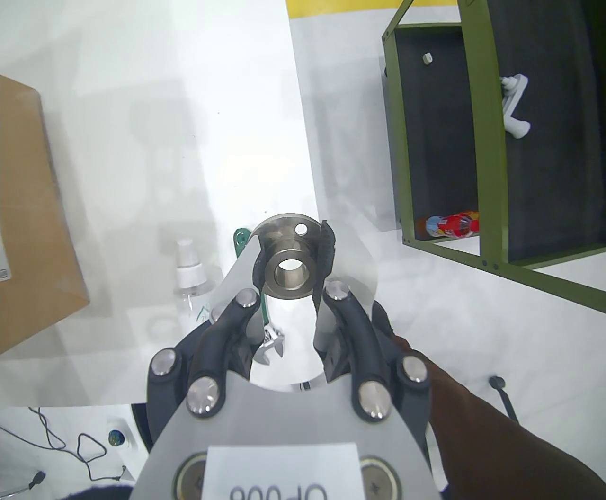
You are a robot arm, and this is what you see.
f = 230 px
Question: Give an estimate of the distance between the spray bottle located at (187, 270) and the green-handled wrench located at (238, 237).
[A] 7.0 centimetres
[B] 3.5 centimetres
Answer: [A] 7.0 centimetres

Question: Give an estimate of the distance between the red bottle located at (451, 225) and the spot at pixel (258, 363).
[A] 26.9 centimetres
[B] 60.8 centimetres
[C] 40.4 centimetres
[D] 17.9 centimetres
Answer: [B] 60.8 centimetres

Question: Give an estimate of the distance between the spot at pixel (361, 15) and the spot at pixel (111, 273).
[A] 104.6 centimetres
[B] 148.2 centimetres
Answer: [A] 104.6 centimetres

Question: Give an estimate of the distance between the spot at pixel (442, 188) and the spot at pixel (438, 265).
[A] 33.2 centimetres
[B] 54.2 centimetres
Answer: [A] 33.2 centimetres

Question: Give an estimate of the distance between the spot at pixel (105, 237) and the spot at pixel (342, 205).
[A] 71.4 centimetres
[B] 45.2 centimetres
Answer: [A] 71.4 centimetres

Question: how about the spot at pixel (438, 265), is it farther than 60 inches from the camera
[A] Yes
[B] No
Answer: [B] No

